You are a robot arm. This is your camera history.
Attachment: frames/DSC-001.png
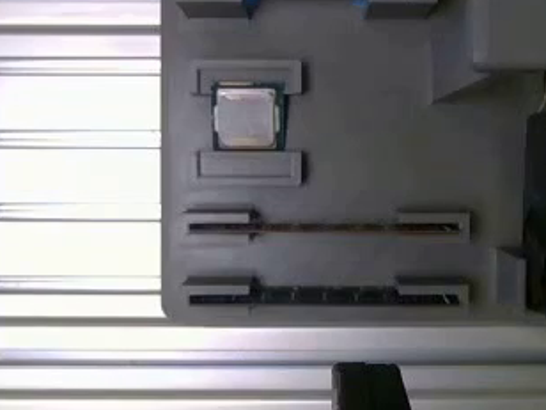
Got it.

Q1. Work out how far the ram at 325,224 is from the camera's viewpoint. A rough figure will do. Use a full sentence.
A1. Relative to the camera, the ram at 325,224 sits at a depth of 37 centimeters.

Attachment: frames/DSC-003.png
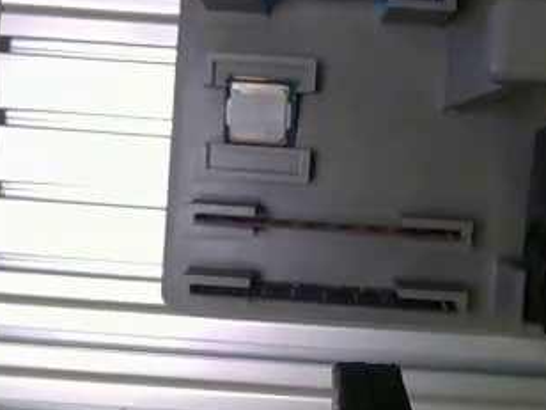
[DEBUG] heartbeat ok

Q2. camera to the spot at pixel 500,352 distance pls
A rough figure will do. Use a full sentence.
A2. The camera sees the spot at pixel 500,352 at a depth of 38 centimeters.

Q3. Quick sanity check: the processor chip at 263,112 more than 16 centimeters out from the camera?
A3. yes

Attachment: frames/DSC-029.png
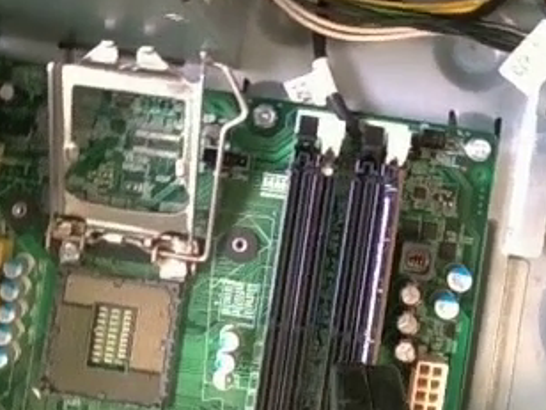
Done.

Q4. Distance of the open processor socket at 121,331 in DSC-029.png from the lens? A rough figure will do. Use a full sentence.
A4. The estimated depth of the open processor socket at 121,331 in DSC-029.png from the camera is 24 centimeters.

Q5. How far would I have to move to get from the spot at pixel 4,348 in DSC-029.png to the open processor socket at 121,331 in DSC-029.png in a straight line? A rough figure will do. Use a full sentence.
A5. Measured point to point, the spot at pixel 4,348 in DSC-029.png and the open processor socket at 121,331 in DSC-029.png are 4 centimeters apart.

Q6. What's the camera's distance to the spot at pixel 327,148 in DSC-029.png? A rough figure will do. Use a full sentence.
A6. The camera is separated from the spot at pixel 327,148 in DSC-029.png by 22 centimeters.

